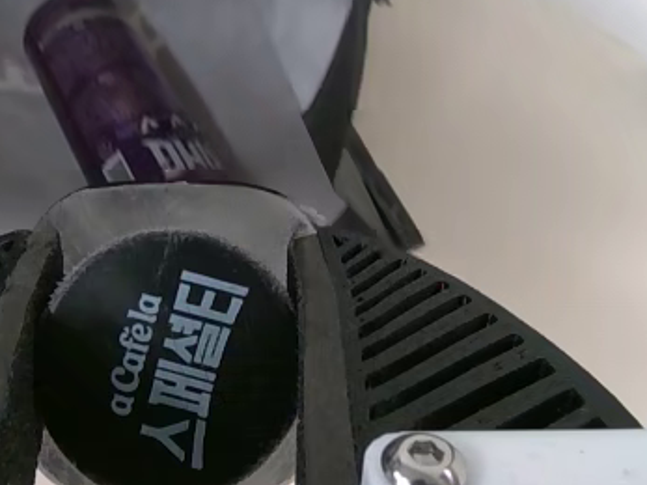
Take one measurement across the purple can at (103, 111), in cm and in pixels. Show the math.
Physical size: about 5.2 cm
Opposite edges: (67, 136), (159, 75)
Apparent size = sqrt((159 - 67)^2 + (136 - 75)^2) = 110 px
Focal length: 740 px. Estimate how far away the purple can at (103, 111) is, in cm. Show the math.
Depth = focal length * physical size / apparent size = 740 * 5.2 / 110 = 35.0 cm
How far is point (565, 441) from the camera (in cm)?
6.6
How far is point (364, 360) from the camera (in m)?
0.09
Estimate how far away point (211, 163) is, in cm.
32.1
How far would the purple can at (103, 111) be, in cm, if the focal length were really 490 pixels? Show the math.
Depth = focal length * physical size / apparent size = 490 * 5.2 / 110 = 23.2 cm
